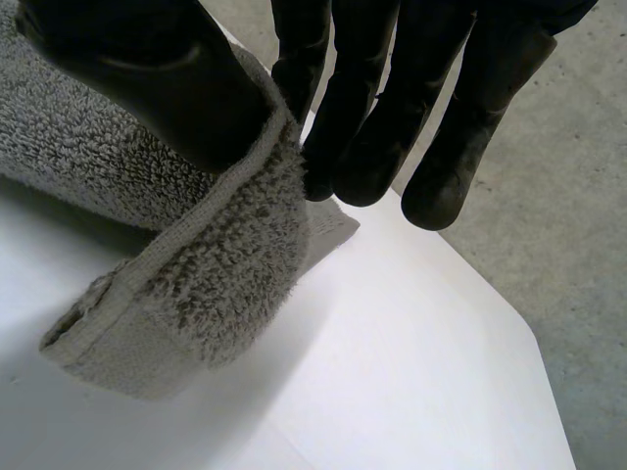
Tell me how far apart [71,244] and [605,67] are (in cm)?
67.9

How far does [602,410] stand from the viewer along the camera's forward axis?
66.3 centimetres

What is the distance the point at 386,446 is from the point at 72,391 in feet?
0.593

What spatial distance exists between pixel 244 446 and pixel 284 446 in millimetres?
23

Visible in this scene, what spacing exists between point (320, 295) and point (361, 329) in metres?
0.043

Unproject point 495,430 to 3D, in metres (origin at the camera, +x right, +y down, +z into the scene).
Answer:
(0.164, 0.176, 0.339)

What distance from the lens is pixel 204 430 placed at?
0.177 metres

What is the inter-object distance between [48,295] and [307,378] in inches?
5.78

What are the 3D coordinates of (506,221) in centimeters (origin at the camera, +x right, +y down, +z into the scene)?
(32.8, -1.7, 63.9)

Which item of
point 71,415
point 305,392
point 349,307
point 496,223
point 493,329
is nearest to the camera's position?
point 71,415

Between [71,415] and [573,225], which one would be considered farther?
[573,225]

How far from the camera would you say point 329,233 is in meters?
0.390

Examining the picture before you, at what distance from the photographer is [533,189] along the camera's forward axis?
611 mm

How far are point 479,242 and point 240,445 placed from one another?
0.589m

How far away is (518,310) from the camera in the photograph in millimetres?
669

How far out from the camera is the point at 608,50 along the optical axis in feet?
1.739

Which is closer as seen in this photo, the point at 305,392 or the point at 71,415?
the point at 71,415

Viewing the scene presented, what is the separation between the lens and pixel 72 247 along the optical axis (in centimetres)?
19.6

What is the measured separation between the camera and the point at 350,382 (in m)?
0.259

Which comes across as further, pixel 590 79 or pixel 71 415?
pixel 590 79

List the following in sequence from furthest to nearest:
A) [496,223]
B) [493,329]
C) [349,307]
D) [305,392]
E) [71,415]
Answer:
[496,223], [493,329], [349,307], [305,392], [71,415]

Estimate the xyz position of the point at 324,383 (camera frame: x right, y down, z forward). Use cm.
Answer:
(0.9, 9.6, 24.3)

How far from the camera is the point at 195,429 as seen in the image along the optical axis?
0.574ft
